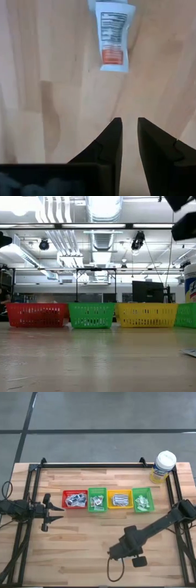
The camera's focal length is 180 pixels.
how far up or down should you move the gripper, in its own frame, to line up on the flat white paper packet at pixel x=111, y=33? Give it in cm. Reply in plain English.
Roughly 5.4cm up.
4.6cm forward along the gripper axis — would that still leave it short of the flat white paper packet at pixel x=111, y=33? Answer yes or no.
Yes
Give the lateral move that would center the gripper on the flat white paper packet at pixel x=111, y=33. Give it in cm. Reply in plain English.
That's 1.5cm left.
